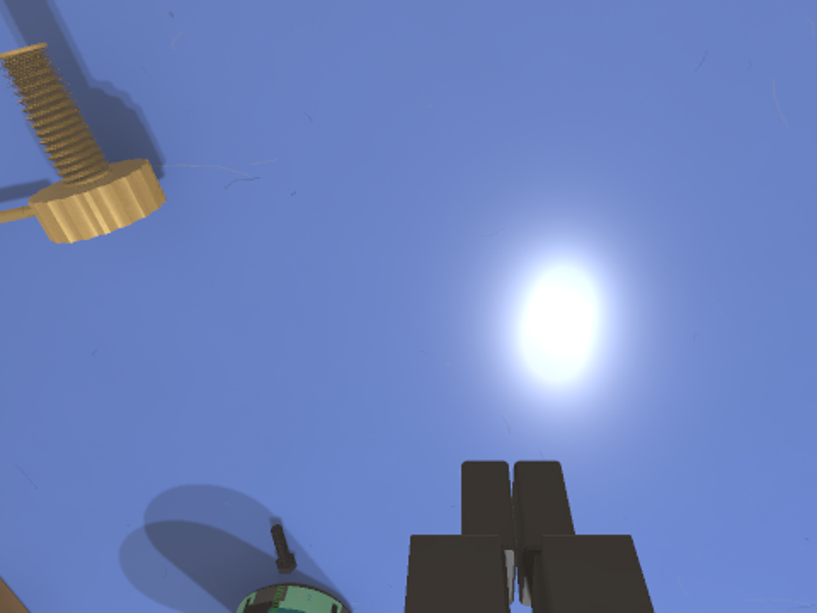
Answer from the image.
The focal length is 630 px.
In image space from the wrist cam, does the gripper go up or down toward the bolt located at x=283, y=552? Reply in plain English. Answer: Move the hand down.
Would the gripper still be short of the bolt located at x=283, y=552 after advancing 2 inches in the direction it points? Yes or no? Answer: Yes
does the gripper need to shift left to line up with the bolt located at x=77, y=157
Yes or no? Answer: Yes
Pixel x=462, y=203 or pixel x=239, y=472 — which is the hand nearer to? Reply in plain English. Answer: closer: pixel x=462, y=203
Specify the displacement of the fingertips to pixel x=223, y=36, resolved along the gripper's left-right, up-down and forward-back axes. Reply in plain English. Answer: Approximately 3.4 inches left, 2.6 inches up and 5.2 inches forward.
